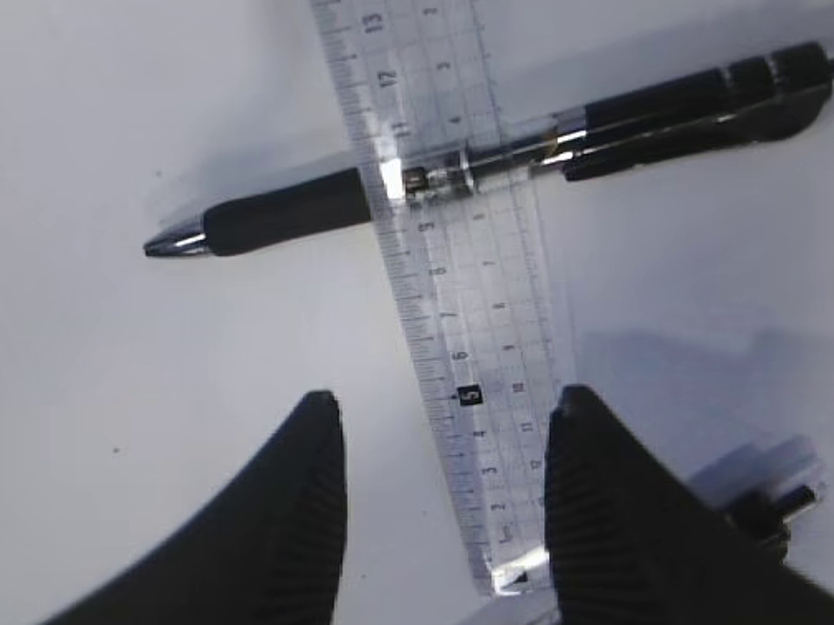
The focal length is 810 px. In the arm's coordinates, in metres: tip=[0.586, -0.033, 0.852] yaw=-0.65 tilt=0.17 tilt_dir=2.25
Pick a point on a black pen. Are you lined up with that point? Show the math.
Black pen: pixel (497, 167)
Spot straight below the gripper: (476, 278)
Offset right in the picture: about 0.003 m
Offset up in the picture: about 0.024 m
Picture right, in the arm's axes = (cos(yaw), sin(yaw)) = (cos(-0.65), sin(-0.65)) = (0.796, -0.605)
Picture up, in the arm's axes = (-sin(yaw), cos(yaw)) = (0.605, 0.796)
Move = offset right * picture right + offset up * picture up = 0.003 * (0.796, -0.605) + 0.024 * (0.605, 0.796) = (0.017, 0.017) m
Target = tip + move = (0.586, -0.033) + (0.017, 0.017) = (0.603, -0.016) m
Length of the move = sqrt(0.017^2 + 0.017^2) = 0.024 m
Lined up (within 0.02 m)? 0.024 >= 0.02, so no
